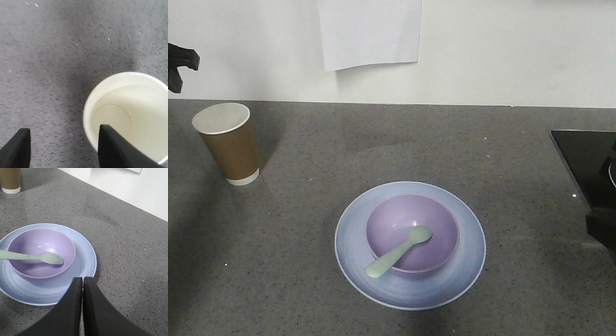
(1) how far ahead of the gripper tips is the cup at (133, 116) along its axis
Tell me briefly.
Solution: The along-axis distance from the fingertips to the cup at (133, 116) works out to 0.137 meters.
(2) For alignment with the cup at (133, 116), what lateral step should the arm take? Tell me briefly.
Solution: To be in line with the cup at (133, 116), the fingertips should slide 0.096 meters right.
